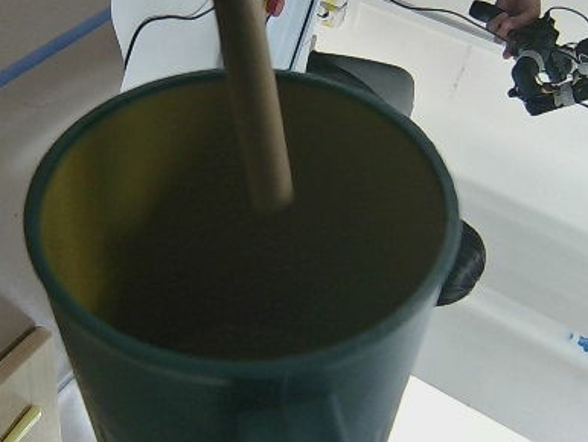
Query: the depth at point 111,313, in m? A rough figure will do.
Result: 0.17
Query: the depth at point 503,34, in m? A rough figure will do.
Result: 1.20
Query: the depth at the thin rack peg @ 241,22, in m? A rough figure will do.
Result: 0.13
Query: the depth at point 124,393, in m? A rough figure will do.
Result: 0.11
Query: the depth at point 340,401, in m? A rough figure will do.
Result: 0.11
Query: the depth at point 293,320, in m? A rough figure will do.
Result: 0.19
